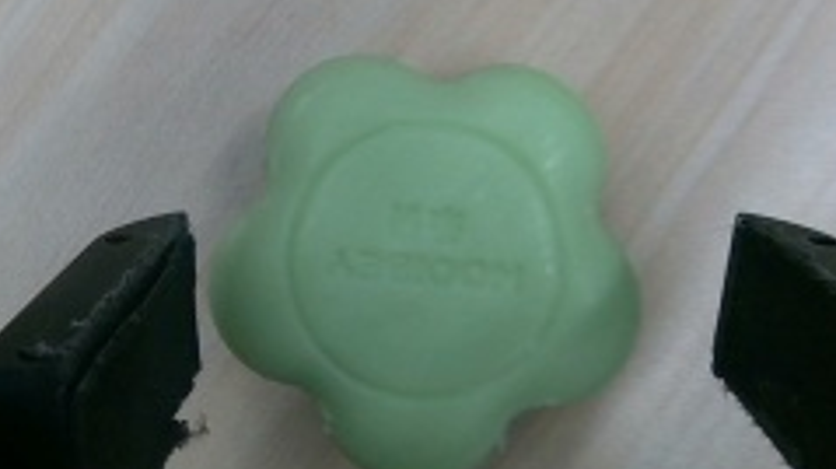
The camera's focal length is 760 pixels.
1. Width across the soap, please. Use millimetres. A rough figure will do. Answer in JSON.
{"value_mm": 61}
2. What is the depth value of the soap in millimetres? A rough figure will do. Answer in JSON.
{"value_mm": 106}
